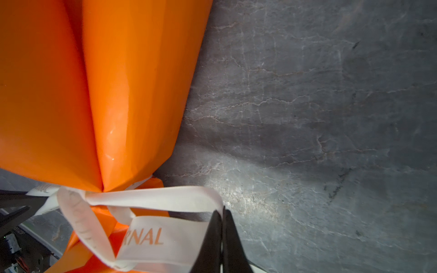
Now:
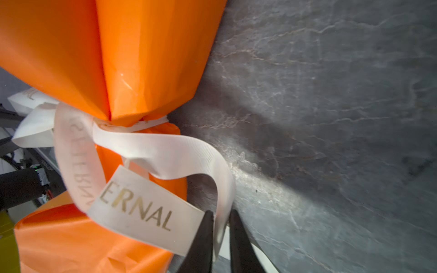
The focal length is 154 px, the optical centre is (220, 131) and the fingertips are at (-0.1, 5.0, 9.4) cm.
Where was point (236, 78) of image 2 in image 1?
[205, 136]
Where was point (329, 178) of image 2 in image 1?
[282, 207]
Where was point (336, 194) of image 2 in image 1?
[289, 219]
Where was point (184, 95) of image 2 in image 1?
[163, 156]
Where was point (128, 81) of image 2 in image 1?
[118, 161]
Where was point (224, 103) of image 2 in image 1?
[198, 155]
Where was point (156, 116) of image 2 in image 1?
[141, 178]
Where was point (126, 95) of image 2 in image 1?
[116, 172]
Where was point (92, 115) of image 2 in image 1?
[88, 191]
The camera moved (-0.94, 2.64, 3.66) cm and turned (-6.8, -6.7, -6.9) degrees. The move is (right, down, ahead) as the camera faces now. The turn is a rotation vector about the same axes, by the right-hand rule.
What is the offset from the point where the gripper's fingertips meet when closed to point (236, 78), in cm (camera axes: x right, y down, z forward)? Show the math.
Same point in image 1: (205, 136)
Lens distortion: small, but non-square pixels can throw off triangulation
Depth ≈ 12.9 cm
Right of the camera ≈ 1.3 cm
Down from the camera ≈ -4.2 cm
Offset = (right, down, depth) − fingertips = (1.3, -4.2, 12.9) − (-0.1, 5.0, 9.4) = (1.4, -9.2, 3.5) cm
Between the fingers? no
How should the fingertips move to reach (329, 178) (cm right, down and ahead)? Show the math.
Same point in image 1: (282, 207)
Lens distortion: small
Without the rotation = (282, 207) rotated by (6.8, 6.7, 6.9) degrees = (291, 196)
Disparity in x = 291 − 329 = -38 px
Pixels from centre = 291 − 220 = 71 px
Depth = (focal length × move right − pixels from centre × move ahead) ÷ disparity = (154 × (-0.94) − 71 × 3.66) ÷ (-38) = (-144.76 − 259.86) ÷ (-38) = -404.62 ÷ (-38) = 10.6 cm
Right of the camera ≈ 7.4 cm
Down from the camera ≈ 3.1 cm
Offset = (right, down, depth) − fingertips = (7.4, 3.1, 10.6) − (-0.1, 5.0, 9.4) = (7.5, -1.9, 1.2) cm
Between the fingers? no
